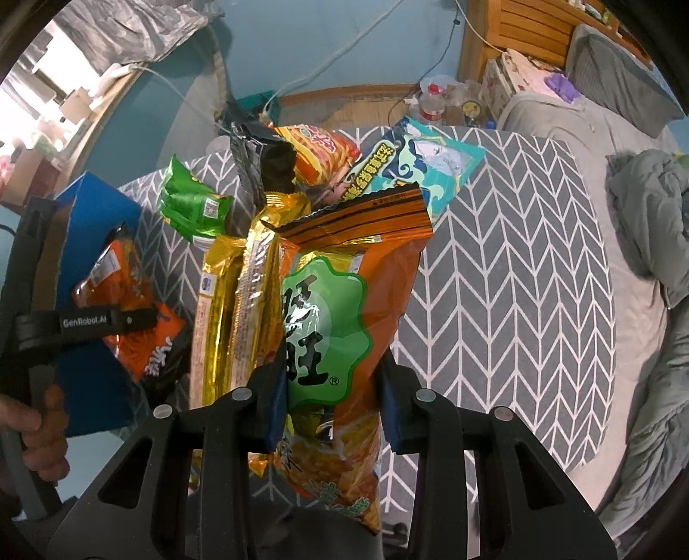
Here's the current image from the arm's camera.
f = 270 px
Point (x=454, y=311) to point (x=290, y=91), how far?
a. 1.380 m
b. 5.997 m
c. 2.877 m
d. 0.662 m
a.
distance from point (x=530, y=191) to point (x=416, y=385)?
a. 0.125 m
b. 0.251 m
b.
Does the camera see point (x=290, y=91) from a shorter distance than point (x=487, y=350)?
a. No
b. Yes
a.
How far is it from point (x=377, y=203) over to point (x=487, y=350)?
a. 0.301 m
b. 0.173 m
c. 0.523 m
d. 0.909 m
b.
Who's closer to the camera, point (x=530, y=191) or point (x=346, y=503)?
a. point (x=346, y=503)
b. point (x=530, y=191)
a.
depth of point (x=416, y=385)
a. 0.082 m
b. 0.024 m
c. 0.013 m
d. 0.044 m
a.
